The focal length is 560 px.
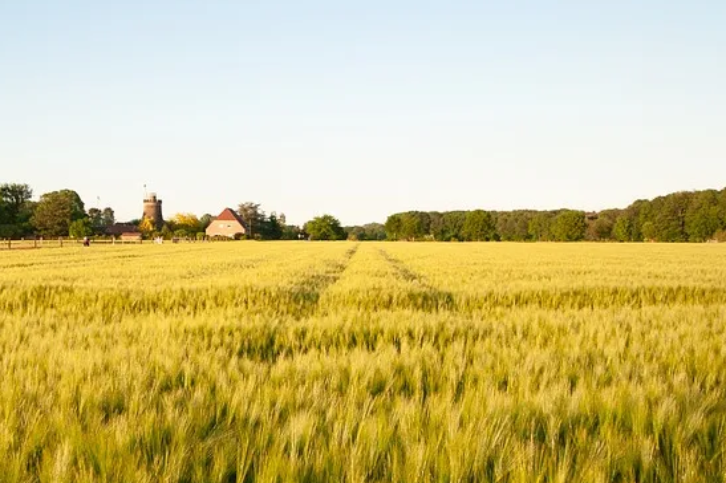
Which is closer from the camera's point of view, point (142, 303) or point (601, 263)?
point (142, 303)

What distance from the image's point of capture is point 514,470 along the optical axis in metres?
2.19

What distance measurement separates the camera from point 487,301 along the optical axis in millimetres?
10857

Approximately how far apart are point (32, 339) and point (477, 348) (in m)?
4.03

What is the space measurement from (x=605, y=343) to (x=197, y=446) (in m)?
5.10

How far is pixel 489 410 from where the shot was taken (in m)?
2.97

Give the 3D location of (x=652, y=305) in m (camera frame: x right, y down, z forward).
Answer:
(4.83, 1.05, 10.96)

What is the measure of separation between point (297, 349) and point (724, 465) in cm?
363

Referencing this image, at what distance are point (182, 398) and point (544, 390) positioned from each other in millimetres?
2129

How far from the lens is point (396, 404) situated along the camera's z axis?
3208mm

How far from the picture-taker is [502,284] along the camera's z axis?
13.9 metres

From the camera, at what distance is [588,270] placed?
2113 centimetres

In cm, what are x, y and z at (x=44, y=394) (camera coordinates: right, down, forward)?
(-180, 87, 298)

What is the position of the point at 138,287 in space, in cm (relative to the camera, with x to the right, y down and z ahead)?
(-455, 95, 1085)

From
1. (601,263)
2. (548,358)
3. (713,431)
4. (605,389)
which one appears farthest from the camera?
(601,263)

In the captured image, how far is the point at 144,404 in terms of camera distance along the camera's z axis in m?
2.86

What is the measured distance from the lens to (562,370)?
4.44m

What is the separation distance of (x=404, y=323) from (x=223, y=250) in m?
48.2

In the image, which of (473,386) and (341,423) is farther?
(473,386)

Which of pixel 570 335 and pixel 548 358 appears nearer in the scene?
pixel 548 358

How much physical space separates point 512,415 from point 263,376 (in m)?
1.60

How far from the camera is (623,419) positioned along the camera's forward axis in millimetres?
3368

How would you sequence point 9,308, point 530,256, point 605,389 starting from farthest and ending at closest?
point 530,256 → point 9,308 → point 605,389
